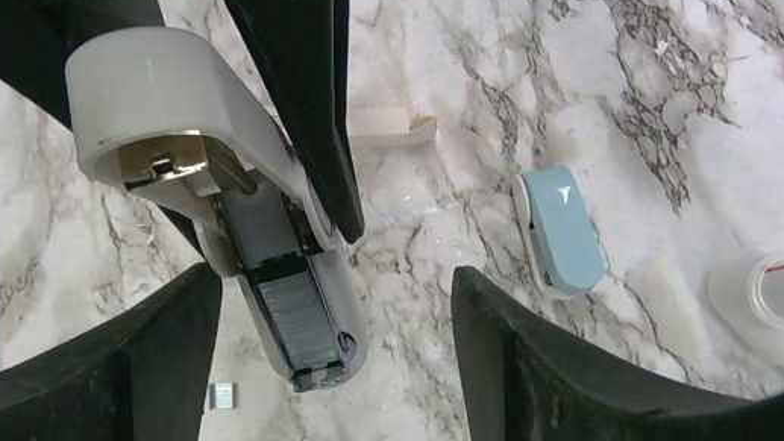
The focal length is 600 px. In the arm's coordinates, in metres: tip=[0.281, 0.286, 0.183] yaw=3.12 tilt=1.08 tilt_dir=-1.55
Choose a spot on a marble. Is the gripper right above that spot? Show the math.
Marble: pixel (646, 47)
Going straight down, the gripper lands at: (333, 280)
Error right in the image ≈ 0.154 m
Error up in the image ≈ 0.137 m
Image right, in the arm's axes = (cos(yaw), sin(yaw)) = (cos(3.12), sin(3.12)) = (-1.000, 0.022)
Image up, in the arm's axes = (-sin(yaw), cos(yaw)) = (-0.022, -1.000)
Move = error right · image right + error up · image up = 0.154 · (-1.000, 0.022) + 0.137 · (-0.022, -1.000) = (-0.157, -0.134) m
Target = tip + move = (0.281, 0.286) + (-0.157, -0.134) = (0.124, 0.152) m
Distance to move = √((-0.157)² + (-0.134)²) = 0.206 m
Lined up (within 0.02 m)? 0.206 ≥ 0.02, so no
